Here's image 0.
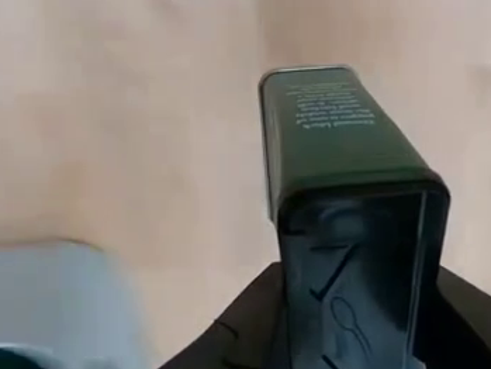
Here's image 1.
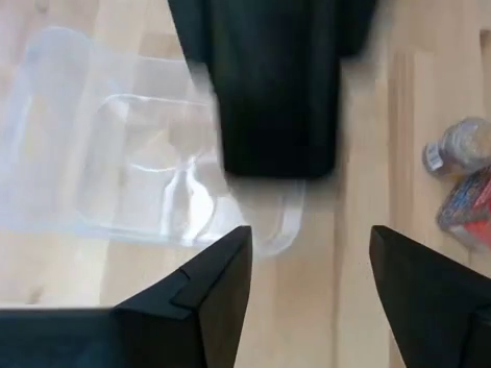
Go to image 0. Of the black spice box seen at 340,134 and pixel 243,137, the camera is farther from pixel 243,137.
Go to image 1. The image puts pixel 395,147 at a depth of 296 mm.
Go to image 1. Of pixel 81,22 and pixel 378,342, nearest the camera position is pixel 378,342.
